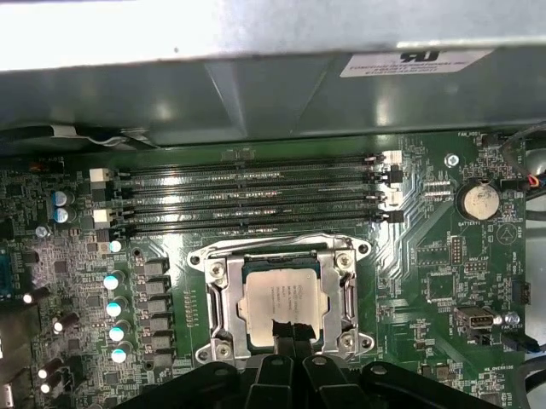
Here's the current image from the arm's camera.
the spot at (182, 314) camera range	193 mm
the spot at (134, 203) camera distance	184 mm
deeper of the spot at (380, 194) and the spot at (544, 242)	the spot at (544, 242)
measured distance the spot at (380, 194) to the spot at (182, 314)	130 mm
the spot at (430, 304)–the spot at (118, 162) distance	196 mm
the spot at (118, 162) depth value	184 mm
the spot at (544, 242) ↔ the spot at (134, 203) distance	251 mm
lens-to-spot at (430, 304) distance	198 mm
